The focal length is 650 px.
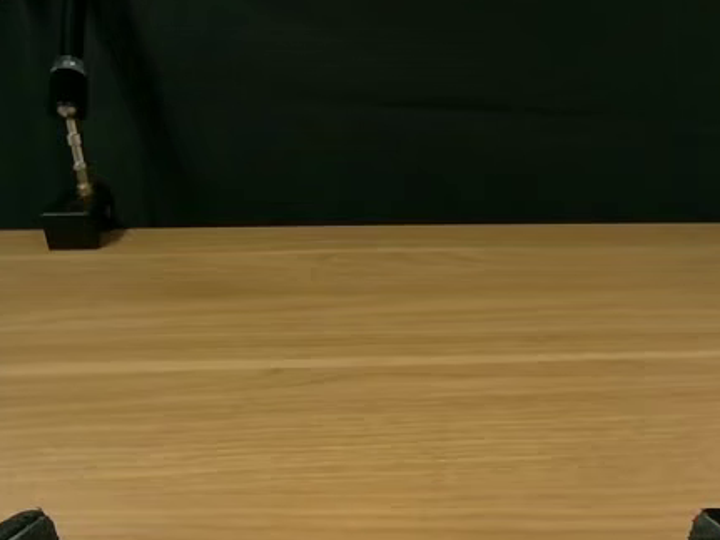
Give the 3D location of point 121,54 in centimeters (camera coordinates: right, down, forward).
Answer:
(-23.9, -21.5, 66.3)

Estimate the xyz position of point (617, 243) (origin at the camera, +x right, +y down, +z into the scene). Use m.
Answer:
(0.236, -0.024, 0.594)

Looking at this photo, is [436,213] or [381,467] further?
[436,213]

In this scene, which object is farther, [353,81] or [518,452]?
[353,81]

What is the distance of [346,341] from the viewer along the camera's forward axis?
444 millimetres

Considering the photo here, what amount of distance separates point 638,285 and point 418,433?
0.26 m

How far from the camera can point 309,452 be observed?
34.5 cm

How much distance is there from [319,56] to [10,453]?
1.526ft

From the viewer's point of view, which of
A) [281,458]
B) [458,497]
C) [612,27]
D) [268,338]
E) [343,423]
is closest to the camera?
[458,497]

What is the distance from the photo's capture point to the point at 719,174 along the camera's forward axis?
68.5 cm

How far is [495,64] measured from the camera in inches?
25.68

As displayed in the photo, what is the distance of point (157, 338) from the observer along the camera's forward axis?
0.45 metres

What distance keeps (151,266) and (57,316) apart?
0.315 ft

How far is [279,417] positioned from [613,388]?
205 millimetres

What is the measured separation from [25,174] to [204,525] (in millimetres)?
551

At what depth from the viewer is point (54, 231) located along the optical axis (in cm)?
57.9

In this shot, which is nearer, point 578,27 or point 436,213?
point 578,27

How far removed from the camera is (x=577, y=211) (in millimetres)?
706

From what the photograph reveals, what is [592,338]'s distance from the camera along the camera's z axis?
446 millimetres

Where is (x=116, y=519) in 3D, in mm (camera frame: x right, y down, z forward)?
(-117, 119, 303)

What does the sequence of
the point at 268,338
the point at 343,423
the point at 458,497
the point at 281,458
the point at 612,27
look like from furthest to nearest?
the point at 612,27 > the point at 268,338 > the point at 343,423 > the point at 281,458 > the point at 458,497

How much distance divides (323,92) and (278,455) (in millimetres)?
430

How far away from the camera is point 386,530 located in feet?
0.97
